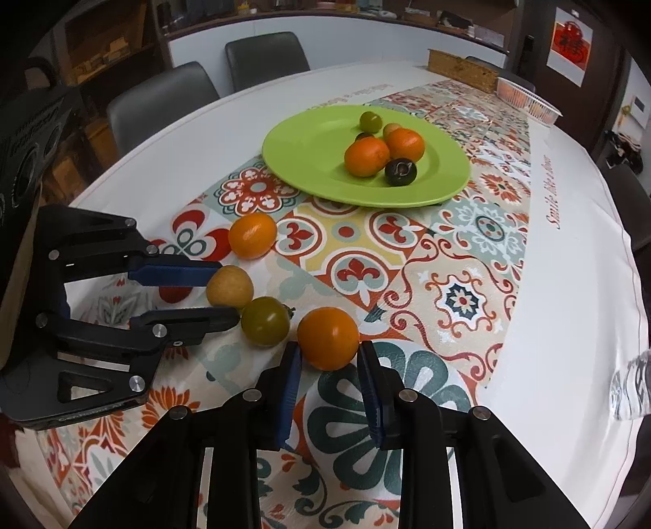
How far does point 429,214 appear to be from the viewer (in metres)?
0.20

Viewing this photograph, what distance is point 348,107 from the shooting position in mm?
281

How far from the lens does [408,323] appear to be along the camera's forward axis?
0.15 metres

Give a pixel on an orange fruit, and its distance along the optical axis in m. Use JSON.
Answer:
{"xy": [327, 338], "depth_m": 0.108}

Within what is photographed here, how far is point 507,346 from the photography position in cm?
13.7

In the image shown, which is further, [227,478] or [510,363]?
[510,363]

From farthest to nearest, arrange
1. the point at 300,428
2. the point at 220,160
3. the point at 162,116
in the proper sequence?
the point at 162,116, the point at 220,160, the point at 300,428

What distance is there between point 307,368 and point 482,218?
0.653 ft

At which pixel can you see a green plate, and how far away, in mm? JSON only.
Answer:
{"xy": [309, 162], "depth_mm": 228}

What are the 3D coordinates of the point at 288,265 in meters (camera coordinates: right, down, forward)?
(-0.028, -0.010, 0.171)

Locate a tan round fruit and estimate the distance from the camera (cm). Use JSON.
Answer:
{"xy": [229, 287], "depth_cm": 13.0}

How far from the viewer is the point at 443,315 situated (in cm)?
15.1

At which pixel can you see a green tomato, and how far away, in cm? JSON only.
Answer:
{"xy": [265, 321], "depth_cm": 12.8}

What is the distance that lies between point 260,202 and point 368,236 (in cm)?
9.8

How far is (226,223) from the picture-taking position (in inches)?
7.68

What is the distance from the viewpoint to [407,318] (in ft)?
0.49

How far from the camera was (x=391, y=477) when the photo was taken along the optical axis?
0.10 meters

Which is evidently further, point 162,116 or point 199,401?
point 162,116

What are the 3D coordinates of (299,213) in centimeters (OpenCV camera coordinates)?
(-2.4, -5.4, 19.8)

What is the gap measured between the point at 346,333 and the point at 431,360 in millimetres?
63

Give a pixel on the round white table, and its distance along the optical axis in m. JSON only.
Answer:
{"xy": [171, 171], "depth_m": 0.251}
